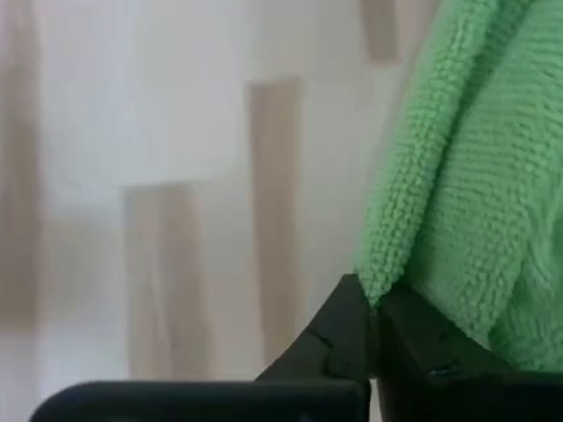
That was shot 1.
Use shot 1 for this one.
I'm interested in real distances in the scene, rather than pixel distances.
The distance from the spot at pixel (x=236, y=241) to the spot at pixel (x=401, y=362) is 6 centimetres.
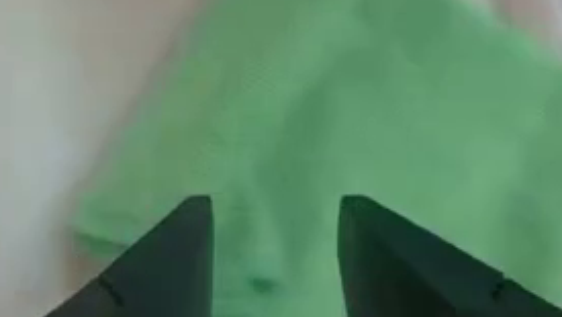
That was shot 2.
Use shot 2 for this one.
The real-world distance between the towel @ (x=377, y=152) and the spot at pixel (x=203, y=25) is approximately 7 centimetres.
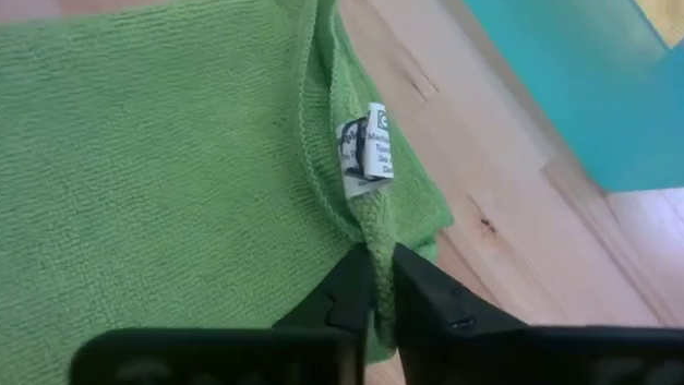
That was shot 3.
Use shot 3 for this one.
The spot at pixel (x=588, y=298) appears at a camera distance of 19 centimetres.
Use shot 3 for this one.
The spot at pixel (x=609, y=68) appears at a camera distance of 17 centimetres.
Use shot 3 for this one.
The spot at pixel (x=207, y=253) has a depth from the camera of 13 centimetres.
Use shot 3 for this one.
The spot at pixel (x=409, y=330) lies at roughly 8 centimetres from the camera.
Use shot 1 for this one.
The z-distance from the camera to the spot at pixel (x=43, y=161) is 13 centimetres.
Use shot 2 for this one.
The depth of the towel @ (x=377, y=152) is 23 centimetres.
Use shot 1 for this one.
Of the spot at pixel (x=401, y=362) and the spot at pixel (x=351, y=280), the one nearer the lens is the spot at pixel (x=401, y=362).
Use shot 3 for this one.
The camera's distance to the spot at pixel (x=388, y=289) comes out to 9 centimetres.
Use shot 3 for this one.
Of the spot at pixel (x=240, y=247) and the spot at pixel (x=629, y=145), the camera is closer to the spot at pixel (x=240, y=247).
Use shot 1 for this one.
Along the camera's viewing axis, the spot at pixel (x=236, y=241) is 11 centimetres out.
